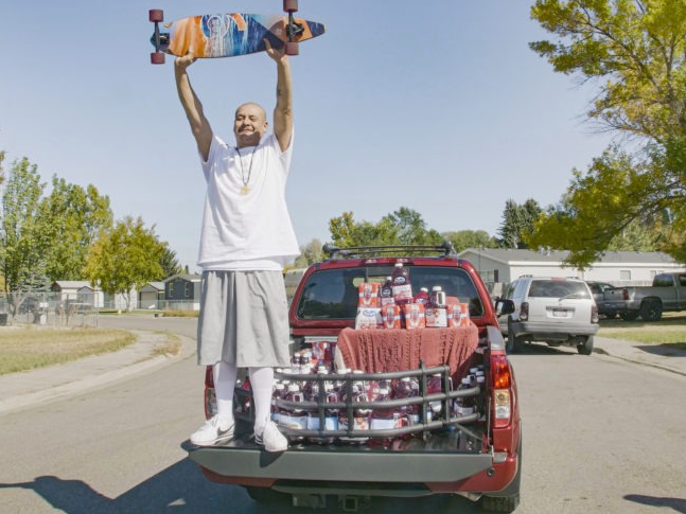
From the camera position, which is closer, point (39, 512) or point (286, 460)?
point (286, 460)

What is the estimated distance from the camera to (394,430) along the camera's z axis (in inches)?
150

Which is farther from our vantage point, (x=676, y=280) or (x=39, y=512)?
(x=676, y=280)

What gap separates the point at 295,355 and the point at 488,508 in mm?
1576

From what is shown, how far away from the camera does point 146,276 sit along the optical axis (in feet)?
180

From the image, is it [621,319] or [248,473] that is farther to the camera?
[621,319]

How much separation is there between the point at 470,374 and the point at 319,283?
1.94 m

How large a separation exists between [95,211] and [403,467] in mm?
51175

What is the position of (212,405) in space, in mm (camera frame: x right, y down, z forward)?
(-765, 864, 4253)

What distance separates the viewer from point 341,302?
6.02 metres

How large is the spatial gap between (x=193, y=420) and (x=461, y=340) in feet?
15.0

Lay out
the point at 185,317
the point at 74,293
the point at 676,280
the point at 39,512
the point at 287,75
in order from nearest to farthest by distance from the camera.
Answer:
the point at 287,75 → the point at 39,512 → the point at 676,280 → the point at 185,317 → the point at 74,293

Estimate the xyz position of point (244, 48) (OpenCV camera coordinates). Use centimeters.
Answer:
(-51, -108, 364)

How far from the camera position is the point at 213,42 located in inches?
146

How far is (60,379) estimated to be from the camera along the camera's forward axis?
12.3 meters

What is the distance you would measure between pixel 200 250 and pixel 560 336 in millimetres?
14368

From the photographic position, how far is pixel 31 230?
35734mm

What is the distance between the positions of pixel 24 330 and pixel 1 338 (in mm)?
5897

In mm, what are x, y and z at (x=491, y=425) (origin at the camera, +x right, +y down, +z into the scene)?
(809, 915, 4006)

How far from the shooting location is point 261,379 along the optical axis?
382 cm

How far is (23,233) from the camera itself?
35.8m

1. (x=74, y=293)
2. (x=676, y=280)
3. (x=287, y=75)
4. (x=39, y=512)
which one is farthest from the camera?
(x=74, y=293)

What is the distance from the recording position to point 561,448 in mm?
6757
